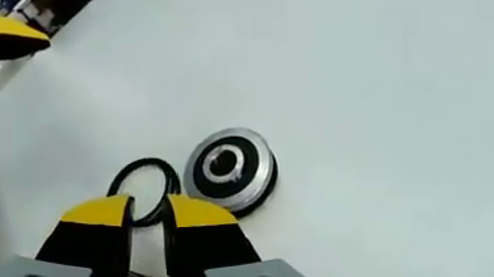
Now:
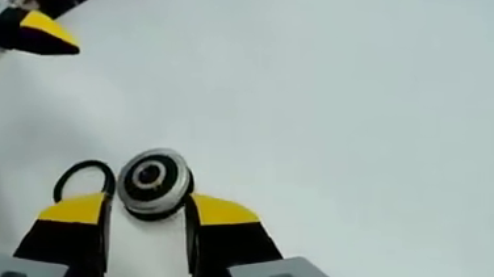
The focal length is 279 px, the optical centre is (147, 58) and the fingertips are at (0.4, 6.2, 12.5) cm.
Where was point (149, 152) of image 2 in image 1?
[214, 137]
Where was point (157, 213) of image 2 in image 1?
[241, 209]
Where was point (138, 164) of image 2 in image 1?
[206, 153]
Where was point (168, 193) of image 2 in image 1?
[251, 183]
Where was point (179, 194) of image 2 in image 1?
[266, 181]
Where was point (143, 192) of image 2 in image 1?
[219, 186]
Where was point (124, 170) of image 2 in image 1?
[189, 163]
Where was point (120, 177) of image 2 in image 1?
[186, 172]
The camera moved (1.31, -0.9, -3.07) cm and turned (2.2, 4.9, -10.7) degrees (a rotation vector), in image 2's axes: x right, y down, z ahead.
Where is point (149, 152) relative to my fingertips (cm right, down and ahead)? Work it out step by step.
Match in image 1: (214, 137)
Lens distortion: too large to triangulate
Estimated depth: about 16.1 cm
Right of the camera: about 0.1 cm
Down from the camera: about 5.7 cm
Offset = (right, down, depth) - fingertips = (0.1, 5.7, 16.1) - (0.4, 6.2, 12.5) = (-0.3, -0.5, 3.6) cm
Between the fingers? no
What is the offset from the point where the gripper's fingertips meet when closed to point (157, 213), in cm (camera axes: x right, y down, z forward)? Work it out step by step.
Match in image 1: (241, 209)
Lens distortion: too large to triangulate
Estimated depth: about 13.1 cm
Right of the camera: about 0.5 cm
Down from the camera: about 8.2 cm
Offset = (right, down, depth) - fingertips = (0.5, 8.2, 13.1) - (0.4, 6.2, 12.5) = (0.1, 2.0, 0.6) cm
Between the fingers? no
